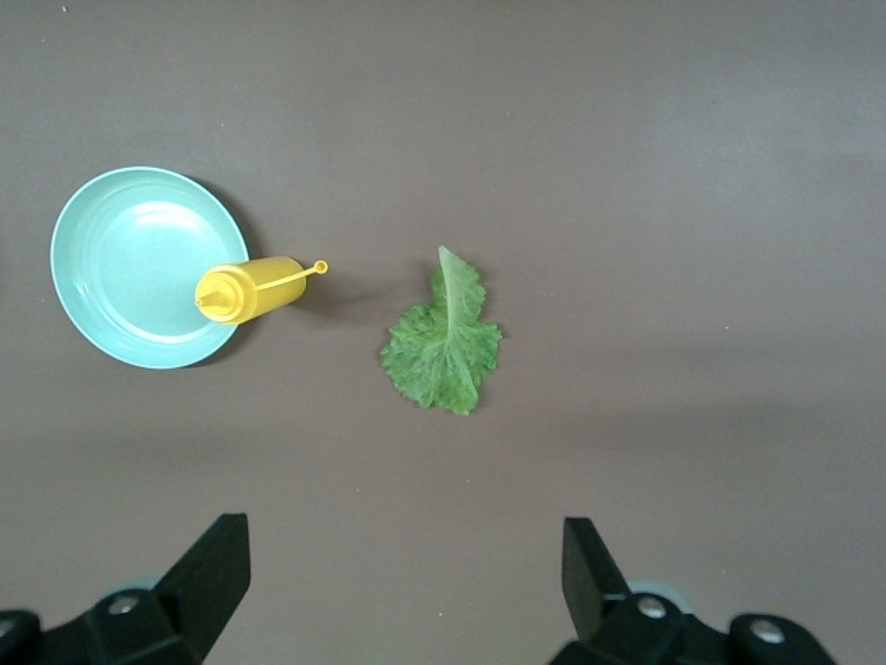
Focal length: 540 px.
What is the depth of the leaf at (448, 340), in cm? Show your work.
True size: about 14.2 cm
Edge pixels: (412, 401), (482, 286)
Apparent size = sqrt((482 - 412)^2 + (401 - 286)^2) = 135 px
Distance from the camera = focal length * true size / apparent size = 540 * 14.2 / 135 = 56.8 cm
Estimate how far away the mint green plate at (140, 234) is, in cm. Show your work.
True size: about 19.8 cm
Edge pixels: (129, 363), (164, 169)
Apparent size = sqrt((164 - 129)^2 + (363 - 169)^2) = 197 px
Distance from the camera = focal length * true size / apparent size = 540 * 19.8 / 197 = 54.3 cm
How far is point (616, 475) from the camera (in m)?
0.585
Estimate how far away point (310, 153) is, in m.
0.524
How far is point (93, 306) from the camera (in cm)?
54.3
